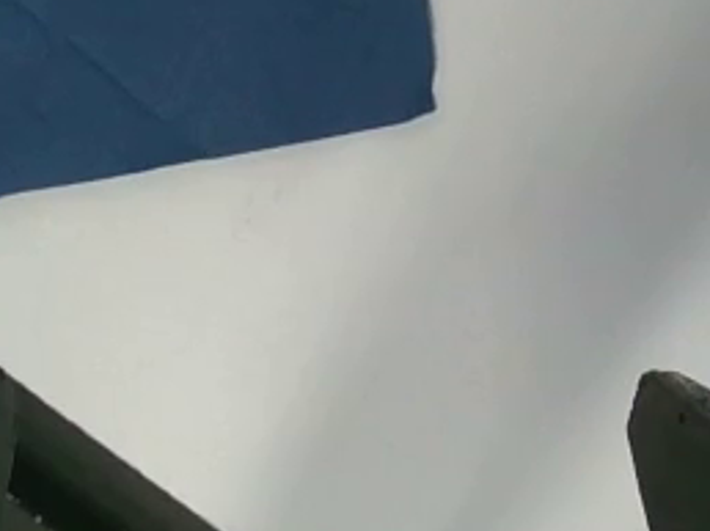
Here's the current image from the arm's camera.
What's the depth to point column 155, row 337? It's roughly 0.363 m from the lens.
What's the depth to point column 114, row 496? It's roughly 0.387 m from the lens.
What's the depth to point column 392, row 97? It's roughly 0.316 m from the lens.
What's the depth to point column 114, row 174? It's roughly 0.352 m from the lens.
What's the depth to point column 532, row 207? It's roughly 0.310 m from the lens.
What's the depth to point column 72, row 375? It's roughly 0.378 m from the lens.
